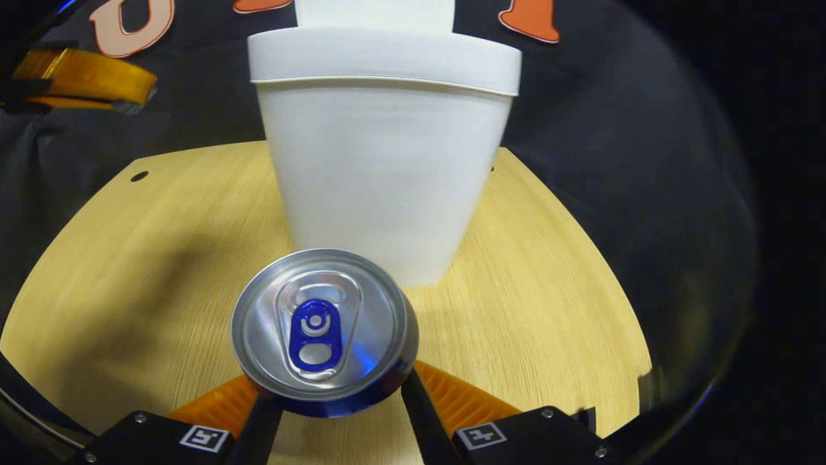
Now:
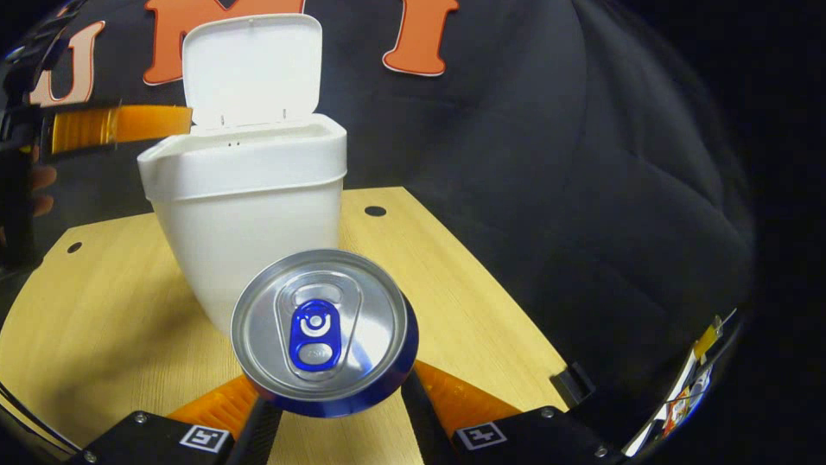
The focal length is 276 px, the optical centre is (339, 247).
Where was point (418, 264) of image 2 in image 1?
[532, 227]
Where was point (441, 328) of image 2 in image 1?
[559, 306]
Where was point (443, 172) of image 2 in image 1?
[555, 141]
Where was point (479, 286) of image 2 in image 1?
[591, 265]
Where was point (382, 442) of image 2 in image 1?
hidden
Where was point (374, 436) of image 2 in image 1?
hidden
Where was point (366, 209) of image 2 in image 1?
hidden
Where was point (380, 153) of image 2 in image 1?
hidden
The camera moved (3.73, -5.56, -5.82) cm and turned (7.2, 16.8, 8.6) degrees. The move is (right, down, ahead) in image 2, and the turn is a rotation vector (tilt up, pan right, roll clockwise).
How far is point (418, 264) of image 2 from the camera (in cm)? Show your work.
Match in image 1: (532, 227)
Lens distortion: too large to triangulate
Depth by eye ≈ 48.0 cm
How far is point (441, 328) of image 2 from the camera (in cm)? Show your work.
Match in image 1: (559, 306)
Lens distortion: too large to triangulate
Depth by eye ≈ 36.4 cm
